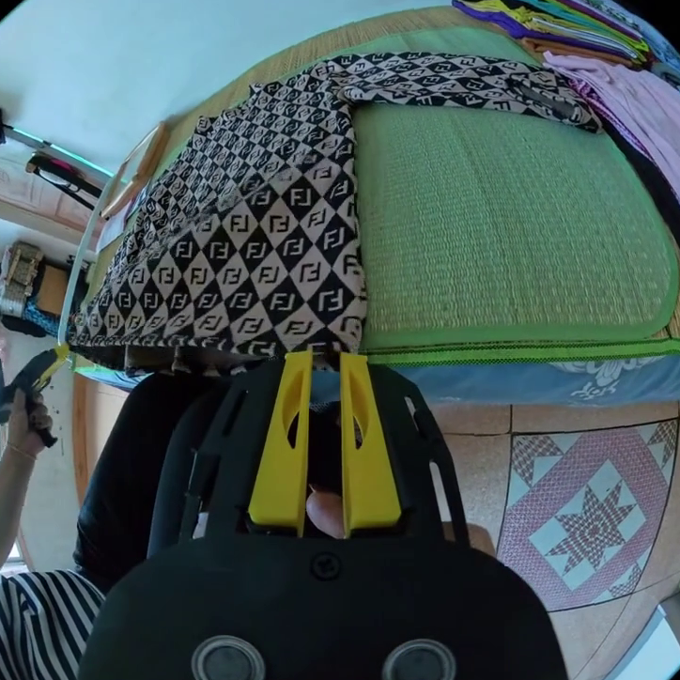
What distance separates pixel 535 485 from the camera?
578mm

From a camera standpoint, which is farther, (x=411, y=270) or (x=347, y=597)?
(x=411, y=270)

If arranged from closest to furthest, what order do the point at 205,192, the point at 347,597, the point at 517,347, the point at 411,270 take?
the point at 347,597
the point at 517,347
the point at 411,270
the point at 205,192

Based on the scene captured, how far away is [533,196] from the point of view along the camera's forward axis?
0.730 feet

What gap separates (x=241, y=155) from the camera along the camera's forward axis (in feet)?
1.521

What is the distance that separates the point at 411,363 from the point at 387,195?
0.680ft

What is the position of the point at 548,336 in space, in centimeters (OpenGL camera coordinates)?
(18.6, 0.7, -19.7)

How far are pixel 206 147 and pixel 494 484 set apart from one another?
4.062 feet

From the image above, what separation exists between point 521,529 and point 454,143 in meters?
0.946

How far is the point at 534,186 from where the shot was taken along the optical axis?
0.730 feet

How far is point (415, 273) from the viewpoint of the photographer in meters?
0.265

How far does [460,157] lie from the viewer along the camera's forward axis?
0.267 meters

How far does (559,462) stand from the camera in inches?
22.12

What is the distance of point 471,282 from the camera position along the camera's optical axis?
0.237 m

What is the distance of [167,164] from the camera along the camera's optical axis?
29.17 inches

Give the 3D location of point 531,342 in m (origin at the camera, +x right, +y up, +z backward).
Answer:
(0.171, 0.002, -0.203)

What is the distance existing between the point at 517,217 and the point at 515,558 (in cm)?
91.9

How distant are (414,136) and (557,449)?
0.832 m

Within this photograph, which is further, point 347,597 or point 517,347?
point 517,347

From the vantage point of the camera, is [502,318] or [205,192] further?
[205,192]

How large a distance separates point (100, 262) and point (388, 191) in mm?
1275

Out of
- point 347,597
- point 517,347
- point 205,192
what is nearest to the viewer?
point 347,597

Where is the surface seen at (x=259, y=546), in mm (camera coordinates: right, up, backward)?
(-17, -43, -44)
